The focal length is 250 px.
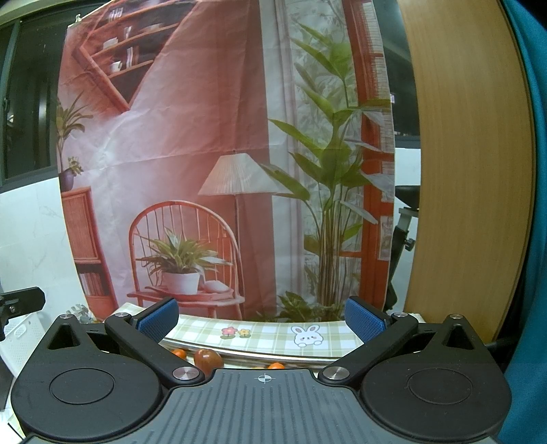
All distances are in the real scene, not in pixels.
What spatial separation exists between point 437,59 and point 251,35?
20.76 inches

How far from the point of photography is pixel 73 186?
758 millimetres

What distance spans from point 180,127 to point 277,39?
0.402 m

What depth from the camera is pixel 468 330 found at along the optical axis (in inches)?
2.61

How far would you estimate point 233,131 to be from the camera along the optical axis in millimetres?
685

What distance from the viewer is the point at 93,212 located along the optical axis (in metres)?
0.784

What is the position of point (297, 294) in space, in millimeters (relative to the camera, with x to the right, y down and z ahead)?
(114, 182, 826)

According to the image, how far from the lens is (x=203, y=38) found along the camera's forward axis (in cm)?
59.4

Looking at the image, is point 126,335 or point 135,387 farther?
point 126,335

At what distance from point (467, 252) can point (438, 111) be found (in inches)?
13.11

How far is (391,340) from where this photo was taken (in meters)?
0.070

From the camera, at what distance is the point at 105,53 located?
0.608m

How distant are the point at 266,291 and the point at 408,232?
0.624m

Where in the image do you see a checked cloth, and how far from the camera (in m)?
(267, 336), 0.595 m

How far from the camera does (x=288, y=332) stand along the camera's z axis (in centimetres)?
60.5

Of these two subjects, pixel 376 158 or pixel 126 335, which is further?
pixel 376 158

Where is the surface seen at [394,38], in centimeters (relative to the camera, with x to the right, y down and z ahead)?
(73.9, -113.1, 95.4)
